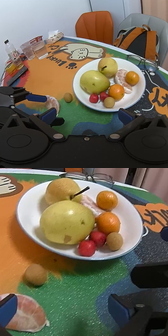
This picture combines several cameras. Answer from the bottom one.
the longan at (36,278) width across:
2.8 centimeters
the pomelo segment at (28,315) depth:
17.5 centimeters
3D distance between the longan at (36,278) and the pomelo segment at (28,315):
4.8 centimeters
